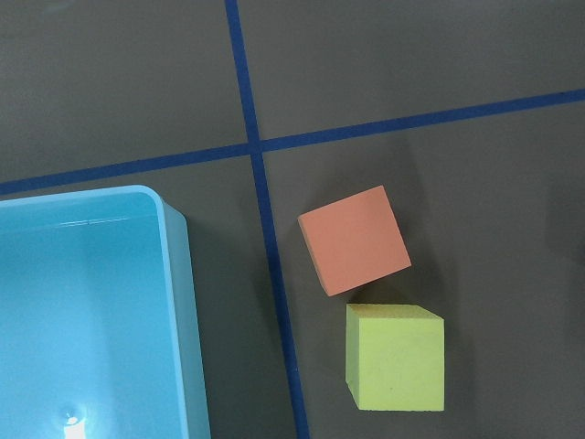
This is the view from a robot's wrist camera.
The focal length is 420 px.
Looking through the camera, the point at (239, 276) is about 14.0 inches away.
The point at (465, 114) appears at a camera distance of 14.2 inches.
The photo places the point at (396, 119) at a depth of 14.2 inches.
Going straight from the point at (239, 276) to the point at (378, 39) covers 9.2 inches.
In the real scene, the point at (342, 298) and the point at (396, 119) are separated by 6.2 inches, point to point.
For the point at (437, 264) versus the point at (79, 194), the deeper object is the point at (437, 264).
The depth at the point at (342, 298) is 14.1 inches.
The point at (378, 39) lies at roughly 14.2 inches from the camera.
